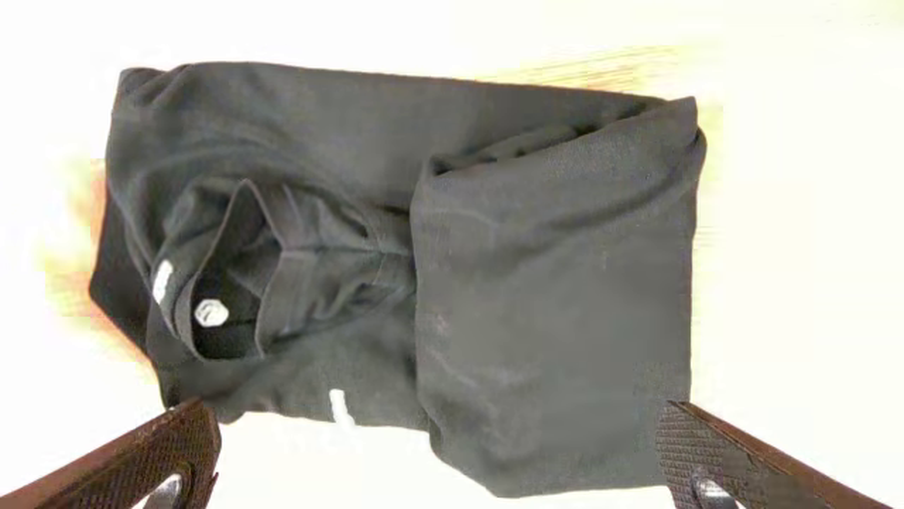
1. The garment at column 274, row 160 - right of the hand or not?
a. No
b. Yes
a
2. Give me the side offset to the small white label at column 212, row 313, measured from the fingertips.
a. 6 in to the right
b. 6 in to the left
b
3. remaining end effector advance to the garment at column 274, row 160?
a. 5 in
b. 13 in
c. 22 in
d. 8 in
d
